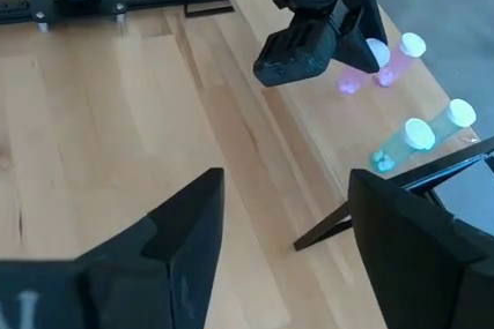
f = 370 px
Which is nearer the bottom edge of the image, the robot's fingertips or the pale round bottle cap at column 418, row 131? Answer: the robot's fingertips
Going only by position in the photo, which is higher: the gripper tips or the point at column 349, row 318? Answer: the gripper tips
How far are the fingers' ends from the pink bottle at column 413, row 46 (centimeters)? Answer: 32.6 centimeters
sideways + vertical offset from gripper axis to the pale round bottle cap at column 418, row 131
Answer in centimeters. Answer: right: 13.4 centimeters; down: 6.1 centimeters
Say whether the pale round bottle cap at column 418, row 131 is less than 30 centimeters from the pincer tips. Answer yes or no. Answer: yes
